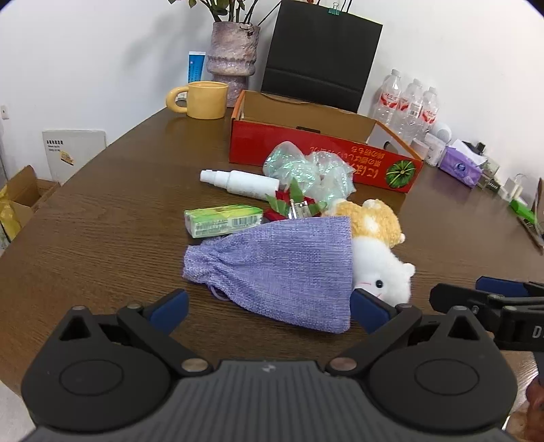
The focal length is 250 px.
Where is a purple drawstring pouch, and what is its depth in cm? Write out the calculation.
Position in the image: (288, 270)
Opposite edges: (183, 275), (352, 275)
Apparent size = 352 − 183 = 169 px
True size ≈ 13.2 cm
Depth = focal length × true size ÷ apparent size = 250 × 13.2 ÷ 169 = 19.5 cm
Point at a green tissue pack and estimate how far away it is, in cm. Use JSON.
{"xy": [212, 221], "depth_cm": 21.5}
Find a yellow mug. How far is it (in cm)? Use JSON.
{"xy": [206, 97], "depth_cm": 48.7}
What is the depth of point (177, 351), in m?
0.06
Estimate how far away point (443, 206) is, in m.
0.43
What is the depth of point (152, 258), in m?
0.22
